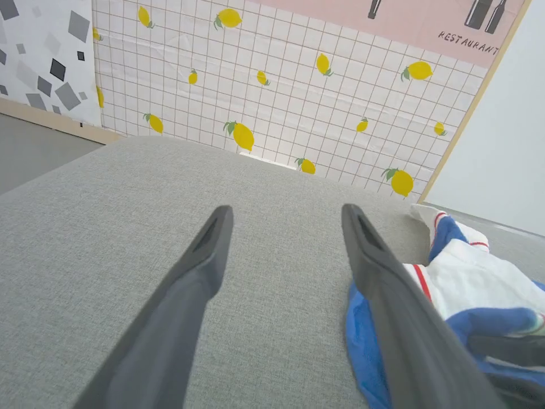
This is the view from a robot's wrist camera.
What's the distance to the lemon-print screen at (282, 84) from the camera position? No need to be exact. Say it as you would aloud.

Eighty-seven centimetres

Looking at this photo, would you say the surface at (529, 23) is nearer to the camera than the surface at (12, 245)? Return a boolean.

False

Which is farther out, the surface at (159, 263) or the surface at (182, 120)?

The surface at (182, 120)

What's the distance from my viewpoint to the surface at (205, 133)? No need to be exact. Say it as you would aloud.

One hundred one centimetres

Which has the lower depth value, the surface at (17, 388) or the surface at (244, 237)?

The surface at (17, 388)

